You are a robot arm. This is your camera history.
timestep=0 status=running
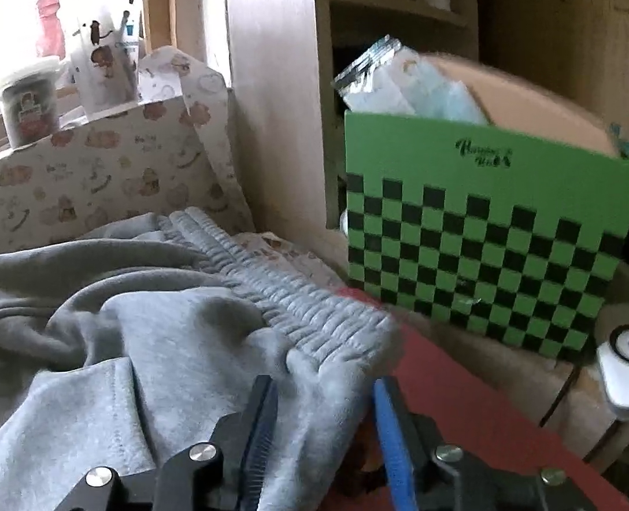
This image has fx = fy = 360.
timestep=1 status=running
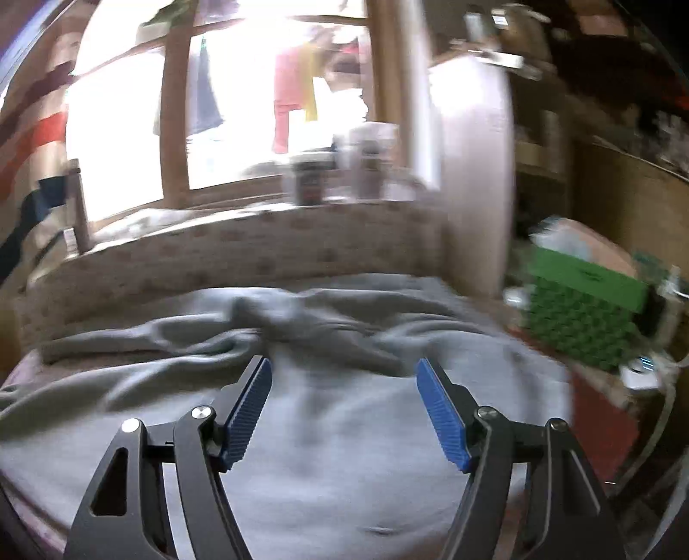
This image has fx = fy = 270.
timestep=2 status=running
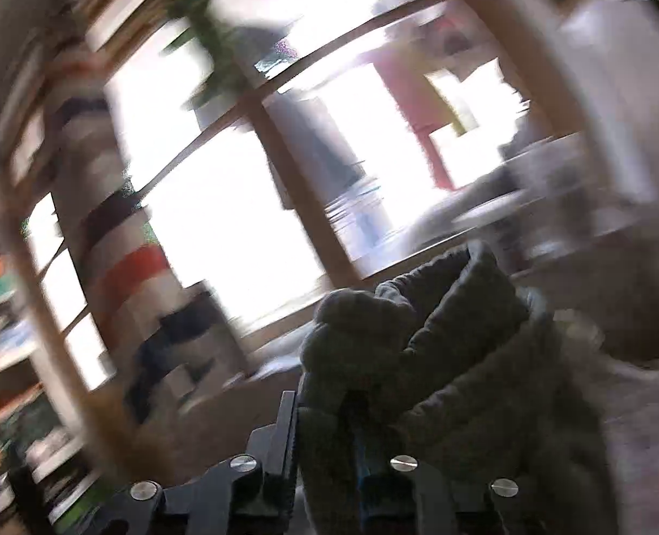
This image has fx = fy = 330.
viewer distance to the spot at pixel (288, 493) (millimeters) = 66
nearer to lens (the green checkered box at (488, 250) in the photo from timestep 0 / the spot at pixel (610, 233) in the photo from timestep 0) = spot at pixel (610, 233) in the photo from timestep 0
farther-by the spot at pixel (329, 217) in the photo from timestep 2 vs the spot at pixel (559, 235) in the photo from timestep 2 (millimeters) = 243
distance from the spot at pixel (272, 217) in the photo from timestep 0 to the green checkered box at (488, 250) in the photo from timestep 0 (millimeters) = 299
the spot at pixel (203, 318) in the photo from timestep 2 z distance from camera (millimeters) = 584
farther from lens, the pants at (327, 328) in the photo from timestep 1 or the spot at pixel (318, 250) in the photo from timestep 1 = spot at pixel (318, 250) in the photo from timestep 1
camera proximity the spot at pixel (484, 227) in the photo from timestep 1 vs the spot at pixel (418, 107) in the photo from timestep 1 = spot at pixel (484, 227) in the photo from timestep 1
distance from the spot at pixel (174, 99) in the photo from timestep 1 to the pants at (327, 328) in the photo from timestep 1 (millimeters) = 647
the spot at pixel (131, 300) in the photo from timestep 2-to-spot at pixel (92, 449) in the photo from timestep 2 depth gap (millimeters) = 481
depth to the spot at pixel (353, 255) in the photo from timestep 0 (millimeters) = 244
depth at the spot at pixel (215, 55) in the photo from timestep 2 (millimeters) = 614
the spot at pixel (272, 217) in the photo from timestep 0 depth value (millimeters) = 436
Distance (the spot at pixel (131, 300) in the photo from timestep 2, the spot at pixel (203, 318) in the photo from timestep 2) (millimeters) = 152
